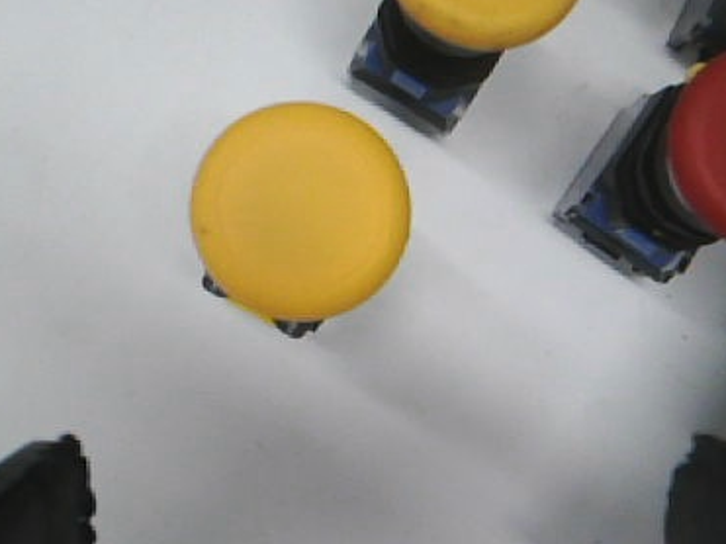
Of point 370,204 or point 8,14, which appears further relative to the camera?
point 8,14

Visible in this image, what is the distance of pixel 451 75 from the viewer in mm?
208

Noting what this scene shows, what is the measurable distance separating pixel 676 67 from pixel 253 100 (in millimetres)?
109

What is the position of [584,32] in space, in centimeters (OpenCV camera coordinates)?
(5.7, -6.2, 24.8)

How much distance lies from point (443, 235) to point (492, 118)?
0.108ft

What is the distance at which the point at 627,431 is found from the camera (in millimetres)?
242

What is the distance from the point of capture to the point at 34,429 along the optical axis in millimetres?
231

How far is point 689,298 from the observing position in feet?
0.81

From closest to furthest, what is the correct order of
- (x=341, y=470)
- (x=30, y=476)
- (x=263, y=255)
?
(x=30, y=476)
(x=263, y=255)
(x=341, y=470)

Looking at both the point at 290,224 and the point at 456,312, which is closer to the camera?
the point at 290,224

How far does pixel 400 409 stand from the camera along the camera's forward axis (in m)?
0.24

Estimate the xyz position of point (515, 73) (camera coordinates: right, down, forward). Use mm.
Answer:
(39, -51, 246)

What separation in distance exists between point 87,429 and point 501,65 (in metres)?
0.14

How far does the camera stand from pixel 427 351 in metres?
0.24

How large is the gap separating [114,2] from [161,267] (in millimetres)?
66

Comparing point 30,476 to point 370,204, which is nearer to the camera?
point 30,476

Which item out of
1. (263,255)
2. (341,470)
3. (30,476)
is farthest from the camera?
(341,470)

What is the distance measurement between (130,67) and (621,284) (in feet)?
0.44

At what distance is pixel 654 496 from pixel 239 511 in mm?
104

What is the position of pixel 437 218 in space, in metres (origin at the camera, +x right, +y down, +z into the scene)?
(0.019, -0.014, 0.242)

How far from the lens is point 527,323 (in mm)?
242

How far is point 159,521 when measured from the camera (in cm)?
23.2

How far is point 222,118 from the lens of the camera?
23.9cm
